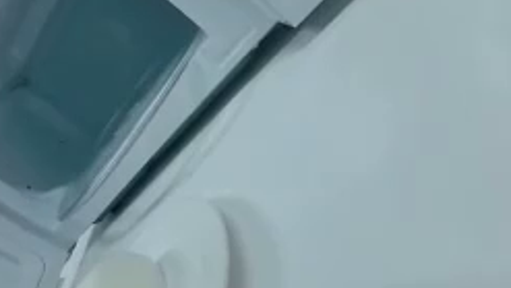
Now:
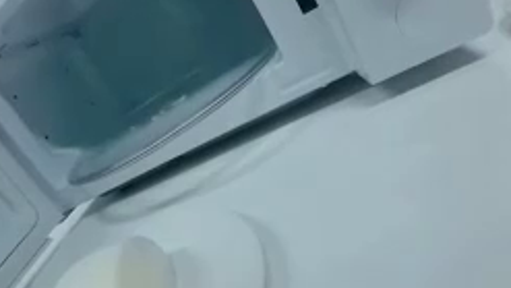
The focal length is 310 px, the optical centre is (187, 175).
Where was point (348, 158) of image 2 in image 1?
[295, 103]
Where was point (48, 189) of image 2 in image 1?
[45, 233]
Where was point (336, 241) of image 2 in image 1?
[300, 183]
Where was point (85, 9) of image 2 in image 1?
[25, 57]
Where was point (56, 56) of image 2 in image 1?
[14, 110]
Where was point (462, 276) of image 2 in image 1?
[423, 171]
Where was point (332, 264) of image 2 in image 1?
[301, 205]
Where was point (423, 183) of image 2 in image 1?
[365, 99]
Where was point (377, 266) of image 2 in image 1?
[342, 191]
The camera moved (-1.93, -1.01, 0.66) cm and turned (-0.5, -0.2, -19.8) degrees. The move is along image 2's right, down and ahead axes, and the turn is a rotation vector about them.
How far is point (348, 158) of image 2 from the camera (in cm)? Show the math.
Same point in image 1: (295, 103)
Lens distortion: too large to triangulate
Estimated depth ≈ 17.4 cm
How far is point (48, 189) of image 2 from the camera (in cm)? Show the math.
Same point in image 1: (45, 233)
Lens distortion: too large to triangulate
Estimated depth ≈ 33.9 cm
